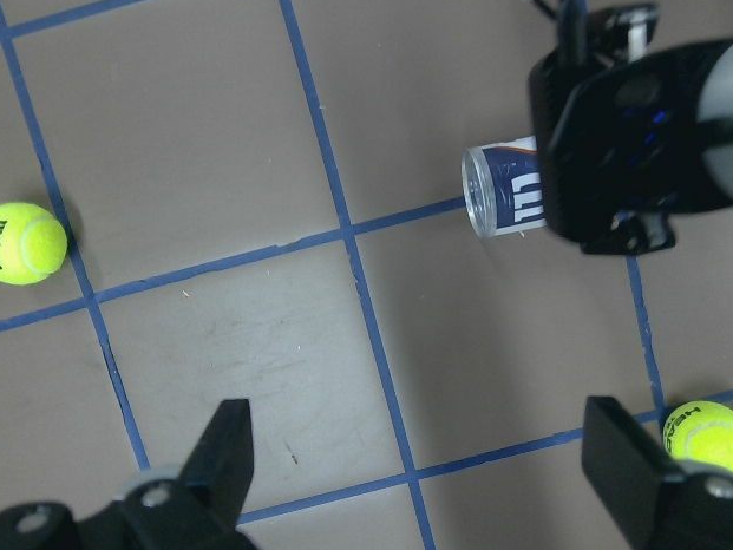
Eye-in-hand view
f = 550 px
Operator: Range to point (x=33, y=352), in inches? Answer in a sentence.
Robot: From where the picture was taken, point (x=33, y=352) is about 19.9 inches away.
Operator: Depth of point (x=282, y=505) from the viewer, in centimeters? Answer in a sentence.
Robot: Along the camera's viewing axis, point (x=282, y=505) is 52.3 centimeters out.
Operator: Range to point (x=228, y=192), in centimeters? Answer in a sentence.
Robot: From where the picture was taken, point (x=228, y=192) is about 48.7 centimeters away.
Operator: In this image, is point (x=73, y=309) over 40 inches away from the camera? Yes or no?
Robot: No.
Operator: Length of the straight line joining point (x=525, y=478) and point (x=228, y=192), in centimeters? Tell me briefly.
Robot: Straight-line distance, point (x=525, y=478) to point (x=228, y=192): 38.0 centimeters.
